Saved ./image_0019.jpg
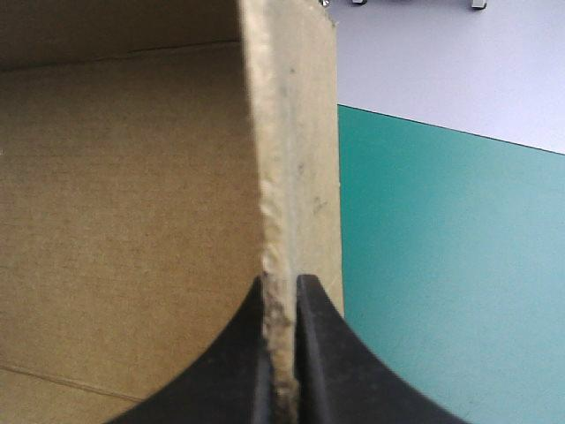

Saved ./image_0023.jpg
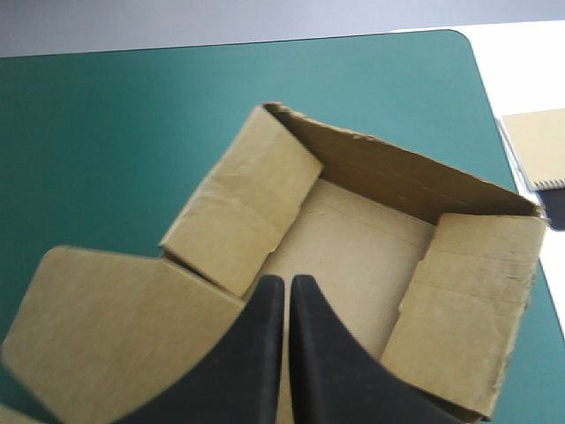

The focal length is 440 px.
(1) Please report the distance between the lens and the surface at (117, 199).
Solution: 53.8 centimetres
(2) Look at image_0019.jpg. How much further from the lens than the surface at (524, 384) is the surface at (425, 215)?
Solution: 12.8 centimetres
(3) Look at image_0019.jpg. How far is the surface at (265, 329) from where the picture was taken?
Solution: 8.9 centimetres
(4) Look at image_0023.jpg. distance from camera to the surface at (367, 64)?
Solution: 60.8 centimetres
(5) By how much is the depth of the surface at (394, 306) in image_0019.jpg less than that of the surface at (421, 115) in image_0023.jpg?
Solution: 8.7 centimetres
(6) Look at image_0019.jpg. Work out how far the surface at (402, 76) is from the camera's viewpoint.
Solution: 183.9 centimetres
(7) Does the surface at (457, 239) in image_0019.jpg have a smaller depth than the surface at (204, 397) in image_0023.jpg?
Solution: no
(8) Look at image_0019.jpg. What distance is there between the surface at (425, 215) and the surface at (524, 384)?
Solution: 20.1 centimetres
